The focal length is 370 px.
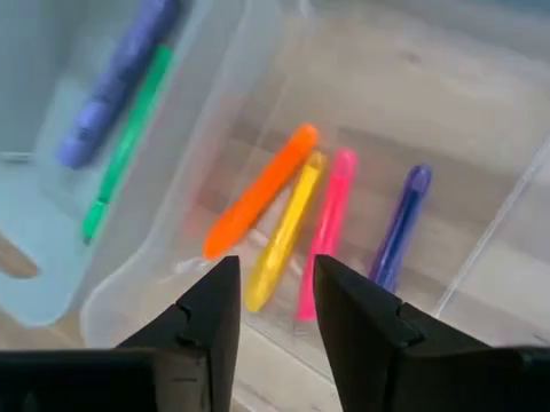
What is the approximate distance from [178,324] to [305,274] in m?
0.14

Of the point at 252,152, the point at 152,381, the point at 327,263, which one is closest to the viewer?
the point at 152,381

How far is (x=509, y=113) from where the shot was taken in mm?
169

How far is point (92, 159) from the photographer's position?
0.23 m

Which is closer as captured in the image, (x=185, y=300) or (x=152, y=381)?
(x=152, y=381)

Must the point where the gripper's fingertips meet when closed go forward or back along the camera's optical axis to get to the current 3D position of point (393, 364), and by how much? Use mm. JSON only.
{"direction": "back", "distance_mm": 48}

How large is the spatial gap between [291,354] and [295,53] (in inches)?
6.37

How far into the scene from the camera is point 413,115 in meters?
0.18

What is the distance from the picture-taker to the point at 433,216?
181mm

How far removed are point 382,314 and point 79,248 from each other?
202mm

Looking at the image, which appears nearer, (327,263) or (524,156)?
(327,263)

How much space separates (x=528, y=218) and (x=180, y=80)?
0.16m

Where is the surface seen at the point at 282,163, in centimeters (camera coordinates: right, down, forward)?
(0.3, -2.1, 18.7)

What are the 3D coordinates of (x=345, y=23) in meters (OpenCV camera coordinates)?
(0.034, -0.090, 0.185)

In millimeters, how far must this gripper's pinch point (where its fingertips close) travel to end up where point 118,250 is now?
79

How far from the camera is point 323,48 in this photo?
189mm

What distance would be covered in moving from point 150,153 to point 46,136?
151 mm

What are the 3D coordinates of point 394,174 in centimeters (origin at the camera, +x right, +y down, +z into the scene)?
(5.7, -1.5, 18.4)

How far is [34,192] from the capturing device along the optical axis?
0.777ft

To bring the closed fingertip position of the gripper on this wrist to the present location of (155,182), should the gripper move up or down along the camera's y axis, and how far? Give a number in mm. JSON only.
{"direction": "up", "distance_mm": 28}

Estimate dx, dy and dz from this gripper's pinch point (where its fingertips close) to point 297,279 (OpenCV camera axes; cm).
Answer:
(1.0, 2.1, 9.1)

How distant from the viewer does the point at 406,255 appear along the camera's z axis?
0.19 meters

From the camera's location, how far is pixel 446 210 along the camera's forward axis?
179 millimetres

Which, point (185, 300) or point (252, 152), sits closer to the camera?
point (185, 300)

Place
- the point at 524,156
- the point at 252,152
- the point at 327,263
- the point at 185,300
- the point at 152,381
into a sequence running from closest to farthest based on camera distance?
the point at 152,381 < the point at 185,300 < the point at 327,263 < the point at 524,156 < the point at 252,152

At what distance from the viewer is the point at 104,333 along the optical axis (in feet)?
0.48

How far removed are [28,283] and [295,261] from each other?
0.443 ft
